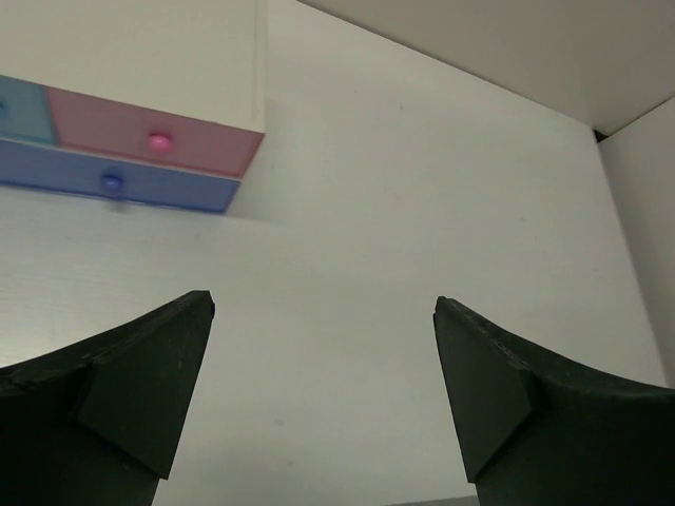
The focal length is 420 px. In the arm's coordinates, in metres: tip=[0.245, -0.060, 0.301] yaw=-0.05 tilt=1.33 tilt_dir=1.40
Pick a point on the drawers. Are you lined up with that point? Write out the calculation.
Drawers: at (158, 142)
Spot straight below the gripper: (195, 386)
Gap right in the picture ~ -0.071 m
Gap up in the picture ~ 0.159 m
Picture right, in the arm's axes = (cos(yaw), sin(yaw)) = (cos(-0.05), sin(-0.05)) = (0.999, -0.050)
Picture up, in the arm's axes = (-sin(yaw), cos(yaw)) = (0.050, 0.999)
Move = gap right * picture right + gap up * picture up = -0.071 * (0.999, -0.050) + 0.159 * (0.050, 0.999) = (-0.063, 0.162) m
New position = tip + move = (0.245, -0.060) + (-0.063, 0.162) = (0.182, 0.102) m
Length of the move = sqrt((-0.063)**2 + 0.162**2) = 0.174 m
Lined up (within 0.02 m)? 0.174 >= 0.02, so no
